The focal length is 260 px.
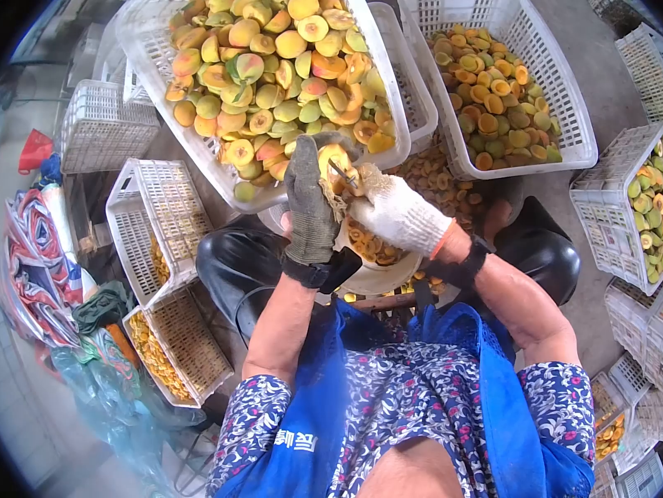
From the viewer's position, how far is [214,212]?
94.8 cm

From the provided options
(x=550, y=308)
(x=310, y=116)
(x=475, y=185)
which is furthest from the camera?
(x=475, y=185)

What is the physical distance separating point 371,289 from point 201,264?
365 mm

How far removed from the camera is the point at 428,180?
619 millimetres

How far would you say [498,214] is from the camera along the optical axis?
0.570m

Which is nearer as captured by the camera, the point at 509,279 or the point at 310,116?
the point at 509,279

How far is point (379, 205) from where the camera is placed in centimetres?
26.4

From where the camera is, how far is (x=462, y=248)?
0.243 meters

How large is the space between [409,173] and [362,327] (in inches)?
17.36

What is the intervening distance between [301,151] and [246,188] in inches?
9.98

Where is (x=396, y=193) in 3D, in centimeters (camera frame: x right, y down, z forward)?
(6.8, -5.9, 25.9)

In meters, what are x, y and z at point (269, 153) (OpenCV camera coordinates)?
(-0.113, -0.172, 0.430)

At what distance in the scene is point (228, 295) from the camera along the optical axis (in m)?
0.400

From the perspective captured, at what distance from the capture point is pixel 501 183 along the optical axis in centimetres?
58.1

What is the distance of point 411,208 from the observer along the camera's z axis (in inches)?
10.16

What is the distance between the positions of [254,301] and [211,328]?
2.644 feet

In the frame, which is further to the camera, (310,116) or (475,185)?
(475,185)

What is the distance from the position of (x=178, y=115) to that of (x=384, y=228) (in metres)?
0.389

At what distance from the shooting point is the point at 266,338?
31.4cm

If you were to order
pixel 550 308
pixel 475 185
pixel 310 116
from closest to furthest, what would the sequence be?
pixel 550 308
pixel 310 116
pixel 475 185

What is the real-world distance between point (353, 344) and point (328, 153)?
0.844ft

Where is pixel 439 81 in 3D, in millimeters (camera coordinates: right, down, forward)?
(196, -317, 372)
